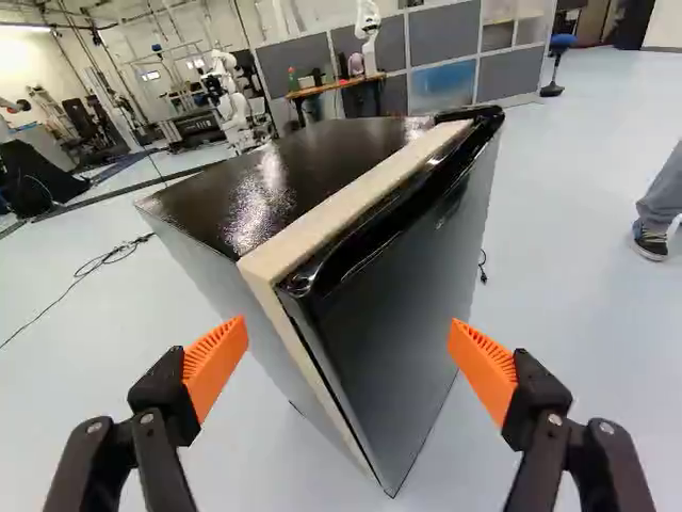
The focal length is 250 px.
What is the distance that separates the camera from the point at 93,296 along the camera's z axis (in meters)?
1.702

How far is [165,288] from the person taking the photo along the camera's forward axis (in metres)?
1.602

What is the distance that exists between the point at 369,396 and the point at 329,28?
3.430m

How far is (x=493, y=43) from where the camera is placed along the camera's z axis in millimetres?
2901

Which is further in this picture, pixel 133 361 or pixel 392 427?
pixel 133 361

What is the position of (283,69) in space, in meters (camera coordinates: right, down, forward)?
(-0.726, -2.123, 2.717)

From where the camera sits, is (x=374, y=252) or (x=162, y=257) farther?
(x=162, y=257)

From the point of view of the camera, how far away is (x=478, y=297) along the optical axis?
1.121 metres

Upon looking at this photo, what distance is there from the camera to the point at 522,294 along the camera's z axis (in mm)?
1091

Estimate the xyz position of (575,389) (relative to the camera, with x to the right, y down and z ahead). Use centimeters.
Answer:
(70.1, 38.5, 77.7)

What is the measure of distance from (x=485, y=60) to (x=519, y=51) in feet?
1.382

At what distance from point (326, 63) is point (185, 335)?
2.984 metres

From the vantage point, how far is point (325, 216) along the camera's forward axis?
0.832ft

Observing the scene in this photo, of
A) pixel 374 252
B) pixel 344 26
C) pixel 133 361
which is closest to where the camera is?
pixel 374 252

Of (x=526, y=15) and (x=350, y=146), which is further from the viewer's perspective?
(x=526, y=15)

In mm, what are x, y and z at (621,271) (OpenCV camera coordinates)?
(1196, 22, 1094)

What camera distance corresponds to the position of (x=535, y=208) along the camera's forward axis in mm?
1556

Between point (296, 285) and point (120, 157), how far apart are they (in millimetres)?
7880

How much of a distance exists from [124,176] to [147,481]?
629.0 cm

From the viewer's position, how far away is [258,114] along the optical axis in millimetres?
2512

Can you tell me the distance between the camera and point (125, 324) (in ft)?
4.584

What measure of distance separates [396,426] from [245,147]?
2.746m

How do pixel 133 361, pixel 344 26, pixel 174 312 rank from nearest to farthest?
pixel 133 361, pixel 174 312, pixel 344 26
